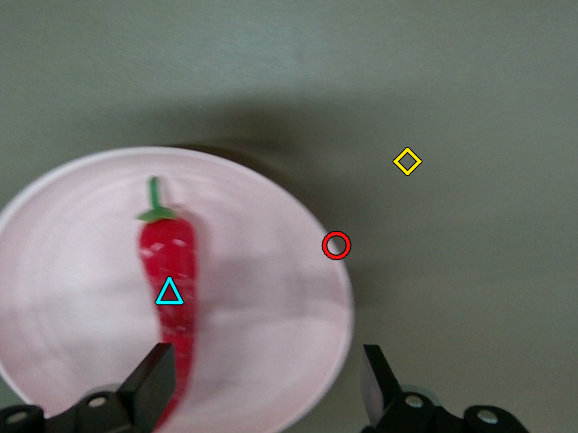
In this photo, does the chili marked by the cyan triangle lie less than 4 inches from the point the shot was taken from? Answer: No.
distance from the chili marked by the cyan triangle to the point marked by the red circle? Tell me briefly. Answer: Straight line: 3.8 inches.
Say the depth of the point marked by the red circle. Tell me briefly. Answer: Estimated at 8.3 inches.
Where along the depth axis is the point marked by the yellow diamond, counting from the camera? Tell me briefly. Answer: 7.8 inches.
